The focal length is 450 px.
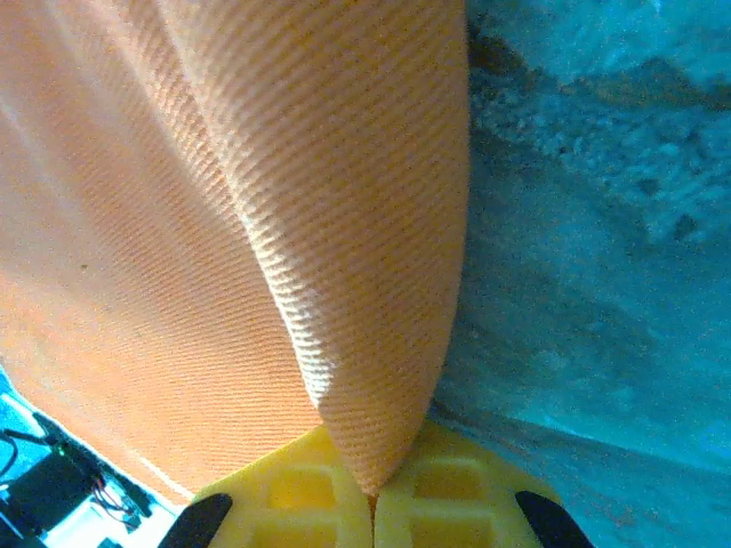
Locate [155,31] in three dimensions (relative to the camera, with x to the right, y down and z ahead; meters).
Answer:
(-0.036, -0.041, 0.075)

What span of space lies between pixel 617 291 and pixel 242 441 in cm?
11.9

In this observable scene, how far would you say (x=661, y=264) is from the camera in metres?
0.058

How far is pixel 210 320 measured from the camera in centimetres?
11.6

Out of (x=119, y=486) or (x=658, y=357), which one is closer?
(x=658, y=357)

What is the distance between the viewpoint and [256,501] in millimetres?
62

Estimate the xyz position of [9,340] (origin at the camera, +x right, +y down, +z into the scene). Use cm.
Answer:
(-18.8, 3.5, 23.2)

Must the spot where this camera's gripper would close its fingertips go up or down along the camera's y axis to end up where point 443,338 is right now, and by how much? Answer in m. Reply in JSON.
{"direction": "up", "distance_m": 0.025}

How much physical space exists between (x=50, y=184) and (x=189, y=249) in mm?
58

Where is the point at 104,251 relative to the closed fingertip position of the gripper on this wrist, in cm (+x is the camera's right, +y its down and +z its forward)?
(-7.8, -4.2, 3.7)

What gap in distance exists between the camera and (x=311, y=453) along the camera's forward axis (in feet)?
0.248

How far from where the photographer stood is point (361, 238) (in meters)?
0.060

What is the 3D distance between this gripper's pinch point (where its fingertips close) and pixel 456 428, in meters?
0.021

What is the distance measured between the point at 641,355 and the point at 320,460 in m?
0.053

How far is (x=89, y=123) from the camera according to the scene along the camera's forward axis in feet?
0.342

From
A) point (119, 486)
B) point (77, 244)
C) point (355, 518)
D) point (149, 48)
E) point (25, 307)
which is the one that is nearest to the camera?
point (355, 518)

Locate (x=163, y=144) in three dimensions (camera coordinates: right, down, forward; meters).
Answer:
(-0.041, -0.027, 0.090)

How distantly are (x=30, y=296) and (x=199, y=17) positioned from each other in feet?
0.596

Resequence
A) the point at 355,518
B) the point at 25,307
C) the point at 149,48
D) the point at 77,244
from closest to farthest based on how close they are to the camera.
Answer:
the point at 355,518 → the point at 149,48 → the point at 77,244 → the point at 25,307

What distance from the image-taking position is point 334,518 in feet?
0.191

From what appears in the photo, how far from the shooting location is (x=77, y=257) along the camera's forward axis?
5.60 inches

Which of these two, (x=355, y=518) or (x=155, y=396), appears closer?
(x=355, y=518)

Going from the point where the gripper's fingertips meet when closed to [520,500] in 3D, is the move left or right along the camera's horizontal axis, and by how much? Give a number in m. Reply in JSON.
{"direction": "right", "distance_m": 0.020}

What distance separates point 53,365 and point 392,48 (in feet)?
0.767

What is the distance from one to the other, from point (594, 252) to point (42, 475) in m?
0.549

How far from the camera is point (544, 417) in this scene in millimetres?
84
